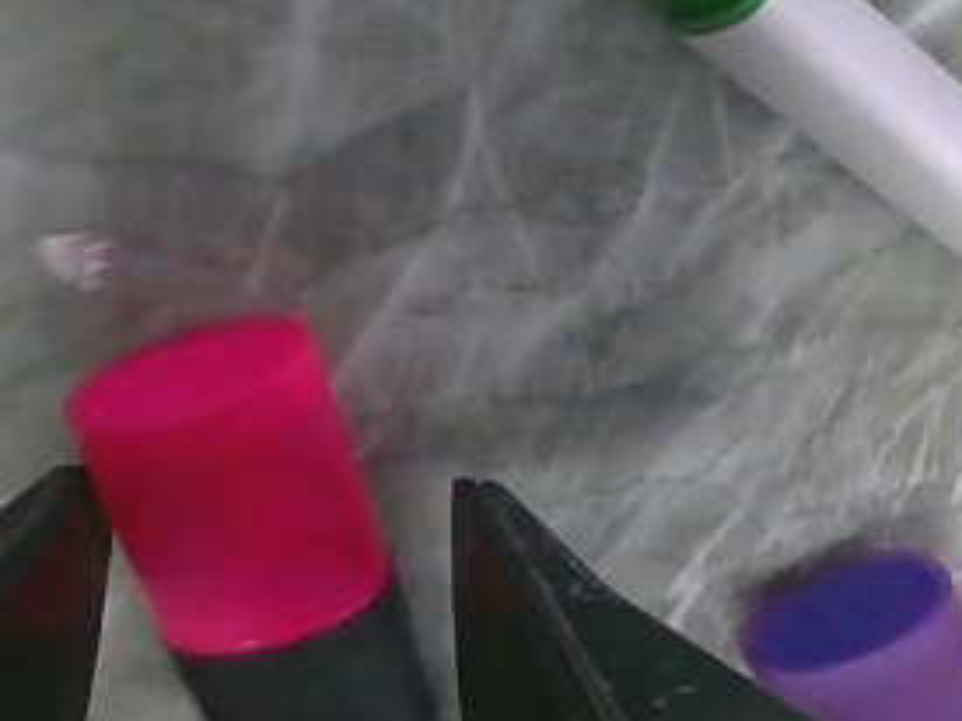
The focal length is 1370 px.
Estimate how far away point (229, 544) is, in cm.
13.8
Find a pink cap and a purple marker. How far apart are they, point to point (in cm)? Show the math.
Pink cap: at (215, 439), depth: about 13.1 cm
Purple marker: at (862, 645), depth: about 15.9 cm
Gap in the image plane: about 7.7 cm
Depth gap = 15.9 - 13.1 = 2.8 cm
Distance = sqrt(gap in the image plane^2 + depth gap^2) = sqrt(7.7^2 + 2.8^2) = 8.2 cm
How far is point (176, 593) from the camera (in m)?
0.14
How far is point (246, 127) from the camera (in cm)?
13.5
